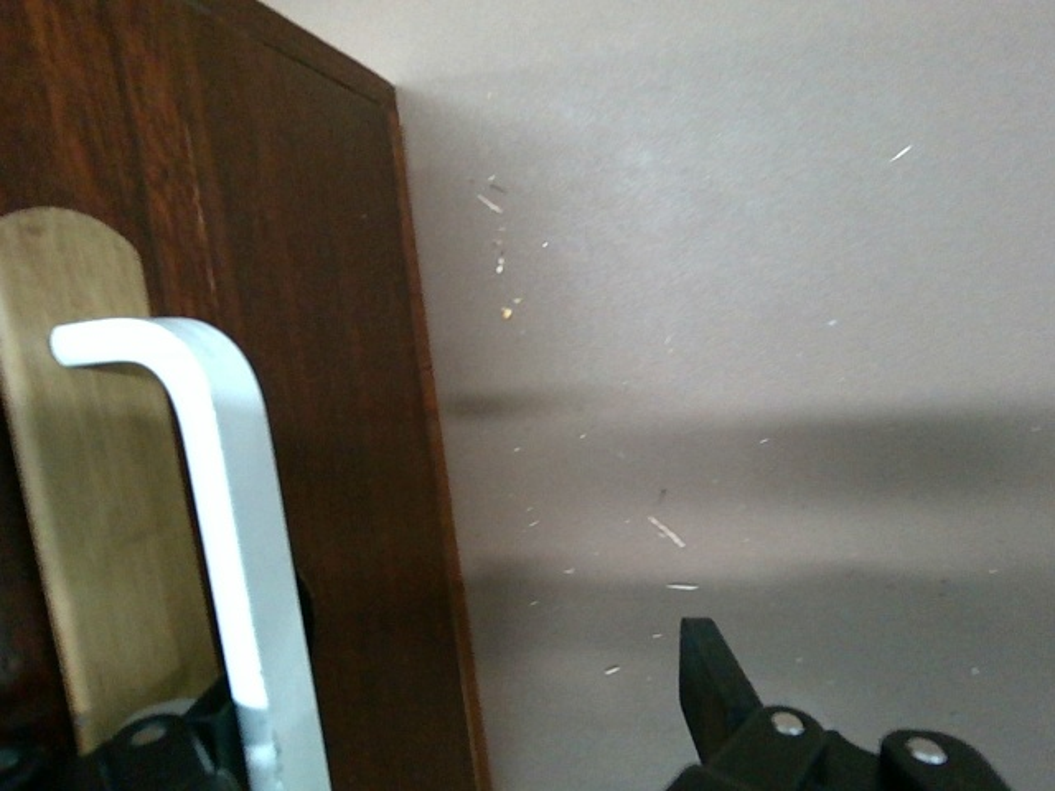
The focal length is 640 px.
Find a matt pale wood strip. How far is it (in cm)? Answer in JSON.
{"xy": [89, 429], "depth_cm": 11.8}
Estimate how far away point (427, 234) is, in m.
0.253
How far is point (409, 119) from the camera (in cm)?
24.8
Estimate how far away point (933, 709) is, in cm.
22.4
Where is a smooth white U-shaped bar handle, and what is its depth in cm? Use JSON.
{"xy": [206, 374], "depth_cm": 11.0}
